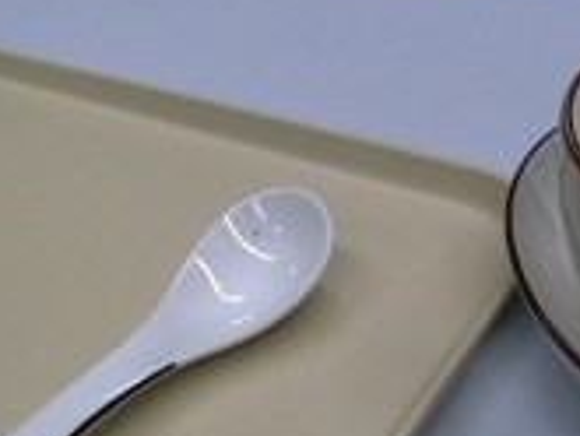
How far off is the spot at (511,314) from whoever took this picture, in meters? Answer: 0.220m
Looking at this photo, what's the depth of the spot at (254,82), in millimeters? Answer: 361mm
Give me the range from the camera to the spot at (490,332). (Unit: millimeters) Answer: 216mm
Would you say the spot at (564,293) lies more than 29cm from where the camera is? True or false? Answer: false
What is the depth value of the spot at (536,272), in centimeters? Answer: 18.6cm
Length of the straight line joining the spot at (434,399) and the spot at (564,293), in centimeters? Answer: 4.0cm
